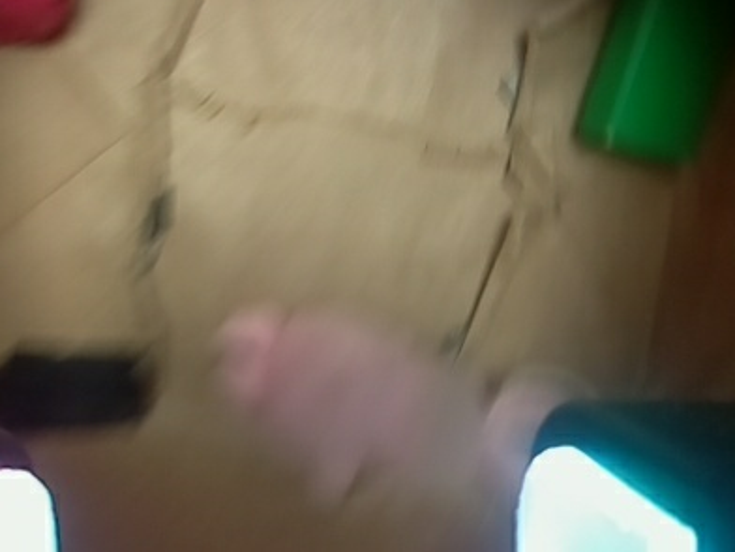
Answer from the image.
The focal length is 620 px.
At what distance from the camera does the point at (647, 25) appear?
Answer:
0.174 m
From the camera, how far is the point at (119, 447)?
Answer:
0.187 m
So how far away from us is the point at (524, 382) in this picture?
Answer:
0.203 m
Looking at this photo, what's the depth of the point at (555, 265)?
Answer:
0.199 m
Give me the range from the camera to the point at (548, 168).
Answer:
0.193 m
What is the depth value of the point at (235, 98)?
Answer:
0.174 m
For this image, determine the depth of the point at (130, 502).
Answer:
0.191 m
